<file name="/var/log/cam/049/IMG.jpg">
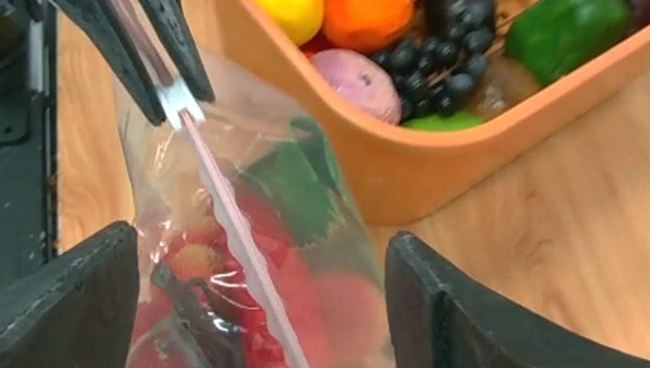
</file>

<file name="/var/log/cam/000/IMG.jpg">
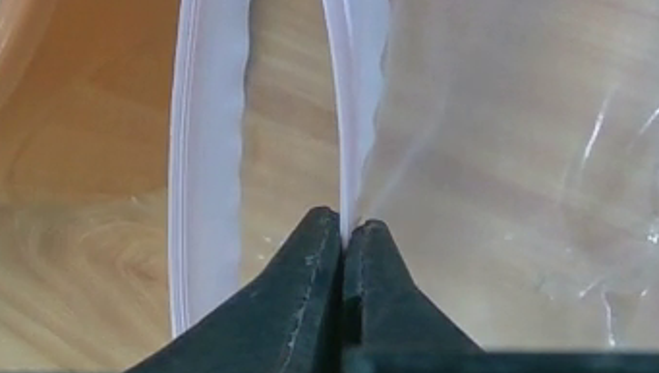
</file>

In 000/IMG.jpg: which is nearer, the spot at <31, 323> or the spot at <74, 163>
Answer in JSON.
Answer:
{"value": "spot at <74, 163>"}
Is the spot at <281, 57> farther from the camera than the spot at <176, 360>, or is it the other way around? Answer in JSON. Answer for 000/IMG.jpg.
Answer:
{"value": "spot at <281, 57>"}
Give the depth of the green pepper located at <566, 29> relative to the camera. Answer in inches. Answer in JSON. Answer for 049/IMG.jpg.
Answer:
{"value_in": 19.6}
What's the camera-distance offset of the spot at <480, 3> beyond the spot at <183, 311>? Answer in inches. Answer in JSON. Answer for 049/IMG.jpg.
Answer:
{"value_in": 11.7}
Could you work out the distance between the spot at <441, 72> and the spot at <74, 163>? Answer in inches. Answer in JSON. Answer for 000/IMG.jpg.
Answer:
{"value_in": 5.9}
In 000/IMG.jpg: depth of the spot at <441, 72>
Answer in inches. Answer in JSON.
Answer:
{"value_in": 13.5}
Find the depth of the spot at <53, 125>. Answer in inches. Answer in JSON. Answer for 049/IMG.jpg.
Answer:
{"value_in": 21.0}
